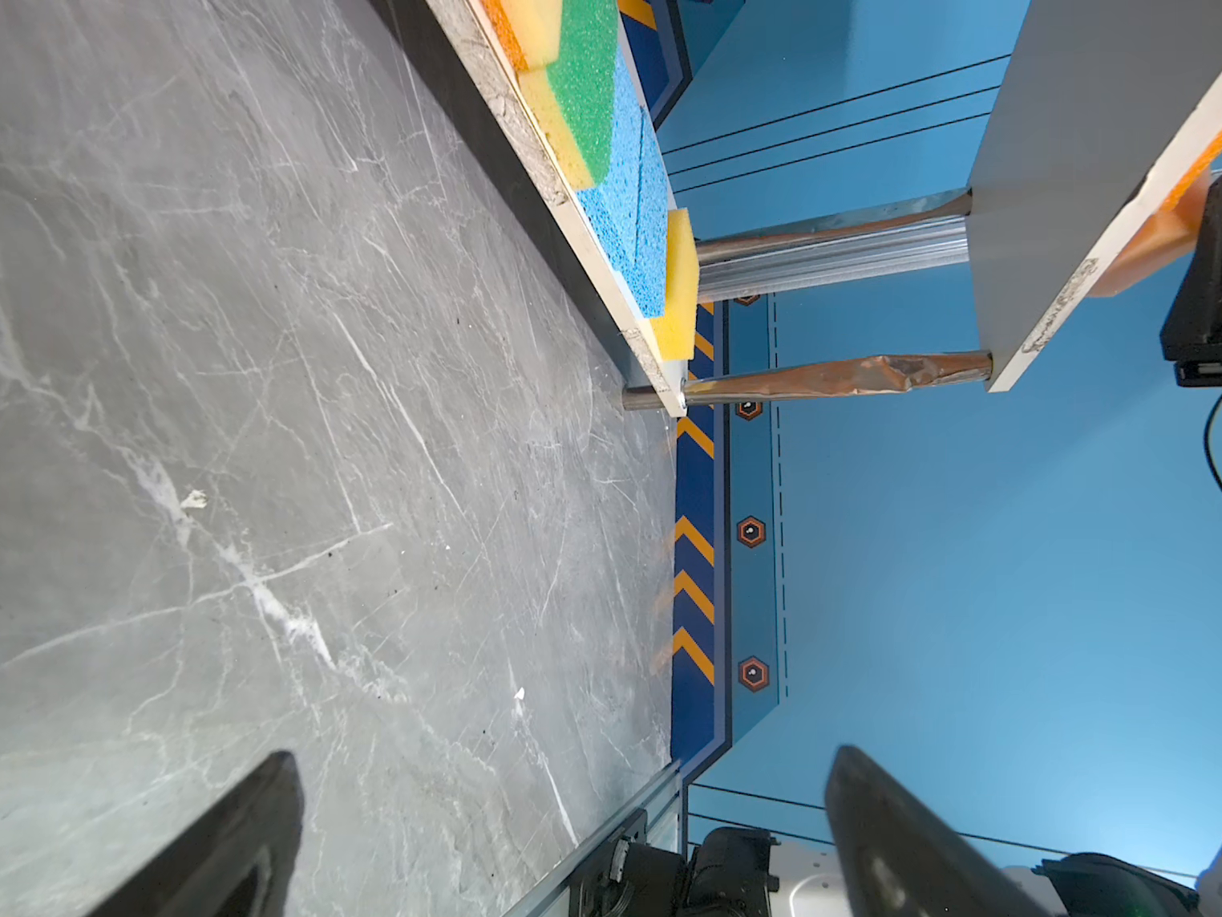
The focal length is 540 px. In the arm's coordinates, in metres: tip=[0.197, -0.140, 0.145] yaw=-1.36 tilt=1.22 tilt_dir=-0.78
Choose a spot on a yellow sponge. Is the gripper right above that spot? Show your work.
Yellow sponge: at (674, 326)
Where the gripper would land: (96, 688)
Error right in the picture ~ 0.350 m
Error up in the picture ~ 0.189 m
Picture right, in the arm's axes = (cos(yaw), sin(yaw)) = (cos(-1.36), sin(-1.36)) = (0.209, -0.978)
Picture up, in the arm's axes = (-sin(yaw), cos(yaw)) = (0.978, 0.209)
Move = error right * picture right + error up * picture up = 0.350 * (0.209, -0.978) + 0.189 * (0.978, 0.209) = (0.258, -0.303) m
Goal = tip + move = (0.197, -0.140) + (0.258, -0.303) = (0.455, -0.443) m
Distance to move = sqrt(0.258**2 + (-0.303)**2) = 0.398 m
Lined up (within 0.02 m)? 0.398 >= 0.02, so no
